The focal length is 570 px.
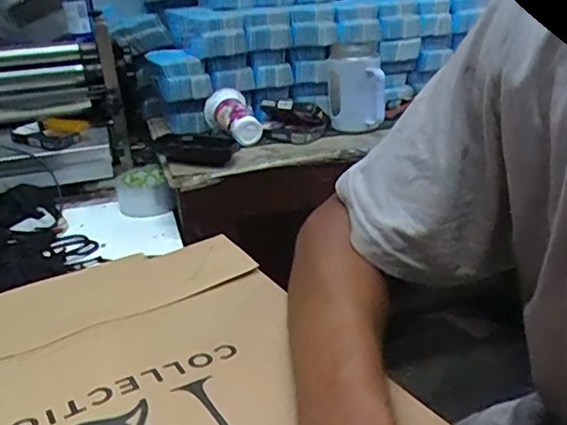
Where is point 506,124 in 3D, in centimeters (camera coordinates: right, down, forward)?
(12.4, -4.9, 31.6)

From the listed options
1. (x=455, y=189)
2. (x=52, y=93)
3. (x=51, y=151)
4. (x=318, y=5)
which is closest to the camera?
(x=455, y=189)

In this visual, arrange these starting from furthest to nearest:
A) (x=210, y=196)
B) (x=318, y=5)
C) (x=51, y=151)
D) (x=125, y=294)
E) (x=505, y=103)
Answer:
1. (x=318, y=5)
2. (x=51, y=151)
3. (x=210, y=196)
4. (x=125, y=294)
5. (x=505, y=103)

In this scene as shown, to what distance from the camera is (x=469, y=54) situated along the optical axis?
33.7cm

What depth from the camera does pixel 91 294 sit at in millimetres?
491

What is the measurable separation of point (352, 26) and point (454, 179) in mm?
651

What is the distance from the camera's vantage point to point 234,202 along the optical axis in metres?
0.73

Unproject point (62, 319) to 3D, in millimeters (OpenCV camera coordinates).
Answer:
(-180, 87, 461)

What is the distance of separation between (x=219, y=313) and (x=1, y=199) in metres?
0.48

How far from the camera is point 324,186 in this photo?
31.00 inches

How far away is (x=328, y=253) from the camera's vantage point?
16.39 inches

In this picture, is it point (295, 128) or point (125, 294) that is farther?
point (295, 128)

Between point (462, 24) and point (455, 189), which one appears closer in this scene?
point (455, 189)

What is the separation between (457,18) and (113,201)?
2.211 ft

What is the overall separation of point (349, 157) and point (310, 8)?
1.161 ft

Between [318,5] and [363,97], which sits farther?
[318,5]

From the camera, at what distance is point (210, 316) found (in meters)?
0.52

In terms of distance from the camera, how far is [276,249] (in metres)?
0.75

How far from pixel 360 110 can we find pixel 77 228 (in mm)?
449

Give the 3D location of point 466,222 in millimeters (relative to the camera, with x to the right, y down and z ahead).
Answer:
(119, 6, 368)

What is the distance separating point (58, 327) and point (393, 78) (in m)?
0.72

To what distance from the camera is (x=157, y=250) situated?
75.5cm

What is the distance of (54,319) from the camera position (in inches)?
18.14
